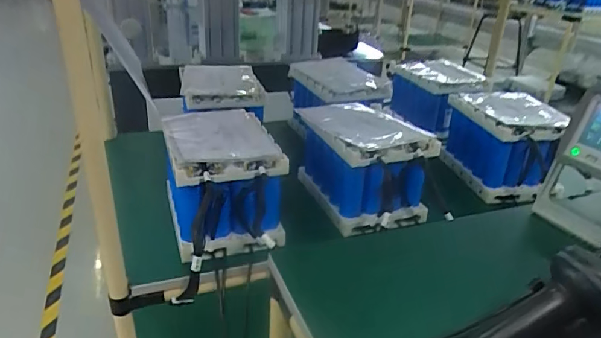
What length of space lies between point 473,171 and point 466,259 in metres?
0.39

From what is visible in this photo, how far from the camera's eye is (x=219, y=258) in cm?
79.0

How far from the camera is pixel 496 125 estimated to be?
92.1 centimetres

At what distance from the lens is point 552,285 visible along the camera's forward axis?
39.3cm

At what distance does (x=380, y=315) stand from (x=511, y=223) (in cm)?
24.1

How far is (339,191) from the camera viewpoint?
3.042 feet

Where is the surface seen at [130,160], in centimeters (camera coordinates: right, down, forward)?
(-47.0, -2.4, 129.6)

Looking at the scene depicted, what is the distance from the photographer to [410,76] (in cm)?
122.4

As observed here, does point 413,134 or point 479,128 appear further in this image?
point 479,128

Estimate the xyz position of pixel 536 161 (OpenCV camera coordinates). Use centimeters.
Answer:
(45.7, -1.5, 90.6)

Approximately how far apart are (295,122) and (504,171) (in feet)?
1.78

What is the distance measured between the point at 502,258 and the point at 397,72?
0.69m

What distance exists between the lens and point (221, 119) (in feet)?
2.94

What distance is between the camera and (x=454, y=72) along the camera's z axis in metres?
1.17

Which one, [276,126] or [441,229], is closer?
[441,229]

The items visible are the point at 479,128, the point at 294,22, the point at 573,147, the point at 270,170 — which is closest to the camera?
the point at 573,147

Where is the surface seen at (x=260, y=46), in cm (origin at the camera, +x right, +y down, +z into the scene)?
(-15.9, -49.5, 188.8)

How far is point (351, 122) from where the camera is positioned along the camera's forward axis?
2.955 feet

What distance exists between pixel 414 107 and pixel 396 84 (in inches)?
3.27

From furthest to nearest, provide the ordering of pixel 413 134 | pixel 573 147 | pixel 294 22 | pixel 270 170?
pixel 294 22 > pixel 413 134 > pixel 270 170 > pixel 573 147

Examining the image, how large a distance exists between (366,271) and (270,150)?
0.25 m

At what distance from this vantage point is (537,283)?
16.04 inches

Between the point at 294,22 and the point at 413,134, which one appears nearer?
the point at 413,134
